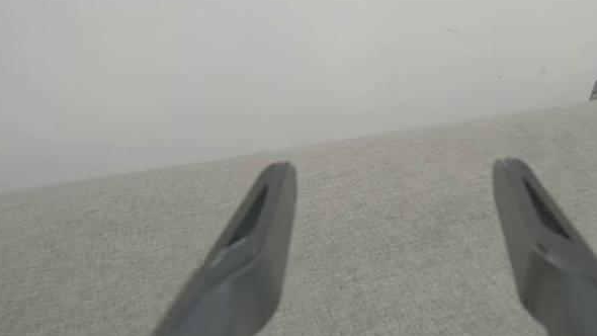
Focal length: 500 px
What distance is there between the point at [332, 265] and the point at [437, 315]? [centimeters] Leave out the unit.
5.6
What distance is there between the point at [26, 335] and the point at [402, 320]? [centimeters] Leave out the unit.
15.8
How far does the point at [332, 265] lie from the point of view of this shot? [centimeters] Leave out the unit.
24.9
The point at [26, 335] — depth? [centimeters] Leave out the unit.
23.9
Need depth of the point at [402, 320] from the camera. [centimeters] Leave out the unit.
22.1
Range to the point at [437, 315]? [centimeters] Leave out the unit.
22.1
